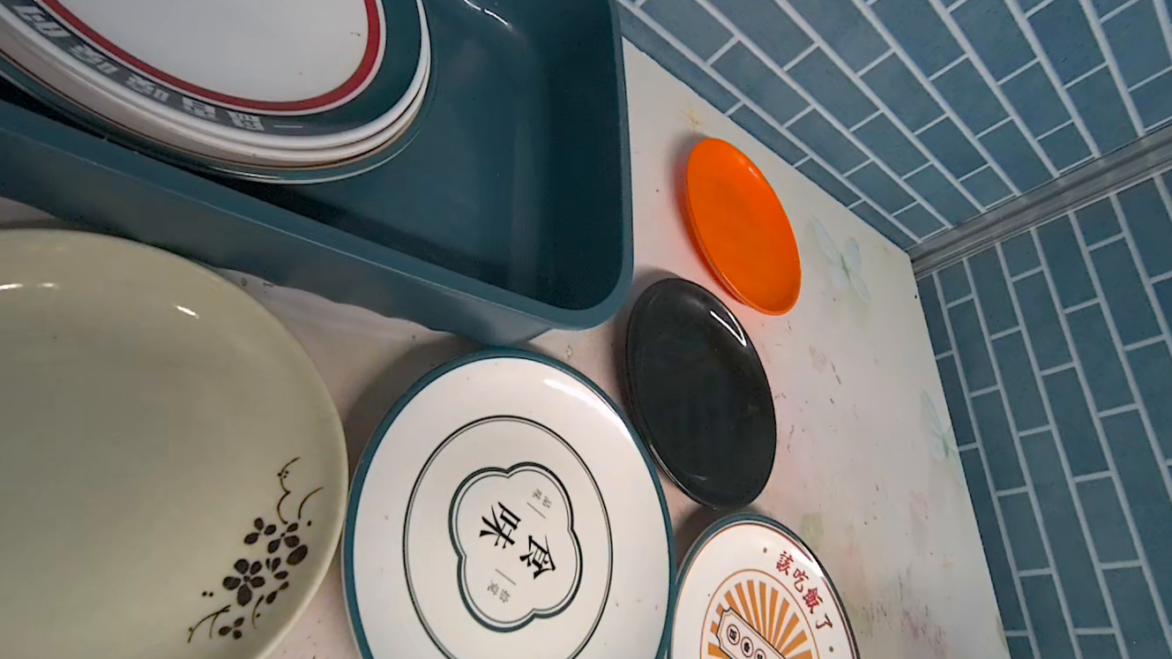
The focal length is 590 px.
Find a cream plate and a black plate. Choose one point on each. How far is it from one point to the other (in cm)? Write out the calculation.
Cream plate: pixel (58, 464), depth ≈ 18.8 cm
Black plate: pixel (699, 394), depth ≈ 41.5 cm
Offset in the image plane ≈ 24.3 cm
Depth offset = 41.5 - 18.8 = 22.7 cm
Total distance = √(offset in the image plane² + depth offset²) = √(24.3² + 22.7²) = 33.3 cm
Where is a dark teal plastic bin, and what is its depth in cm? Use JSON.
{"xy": [475, 240], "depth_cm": 32.4}
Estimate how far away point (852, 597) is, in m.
0.485
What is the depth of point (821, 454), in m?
0.516
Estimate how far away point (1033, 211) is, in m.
0.772
